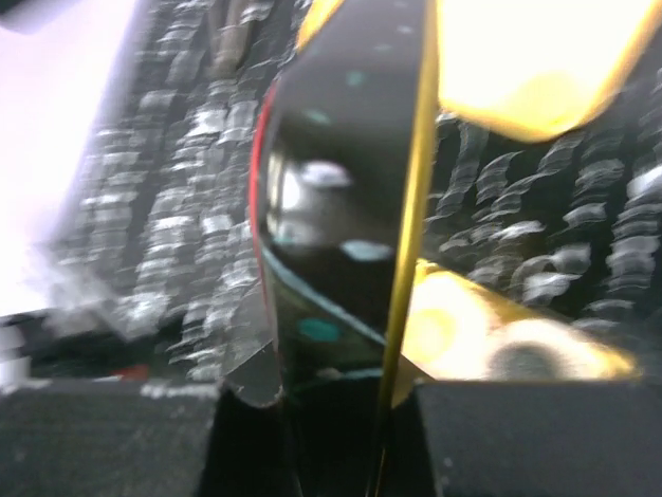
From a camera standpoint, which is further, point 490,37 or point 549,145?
point 490,37

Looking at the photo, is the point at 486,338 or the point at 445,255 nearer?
the point at 486,338

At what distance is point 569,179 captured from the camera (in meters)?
0.322

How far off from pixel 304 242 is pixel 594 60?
0.363 meters

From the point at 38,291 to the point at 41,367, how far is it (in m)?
0.353

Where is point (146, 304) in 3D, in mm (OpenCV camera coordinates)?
(-258, 78, 576)

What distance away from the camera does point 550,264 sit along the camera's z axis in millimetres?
321

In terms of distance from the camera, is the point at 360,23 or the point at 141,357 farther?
the point at 141,357

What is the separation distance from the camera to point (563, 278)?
12.41 inches

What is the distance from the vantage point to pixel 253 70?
520 mm

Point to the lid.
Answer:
[350, 207]

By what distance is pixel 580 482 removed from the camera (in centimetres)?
2.9

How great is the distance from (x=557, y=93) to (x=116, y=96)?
0.653m

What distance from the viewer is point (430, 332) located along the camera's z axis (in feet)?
1.125

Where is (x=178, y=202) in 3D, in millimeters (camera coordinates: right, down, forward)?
(-209, -63, 566)

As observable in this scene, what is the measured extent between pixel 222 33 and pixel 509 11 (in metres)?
0.373

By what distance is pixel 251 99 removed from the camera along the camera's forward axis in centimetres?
51.6

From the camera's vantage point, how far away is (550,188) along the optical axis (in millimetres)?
328
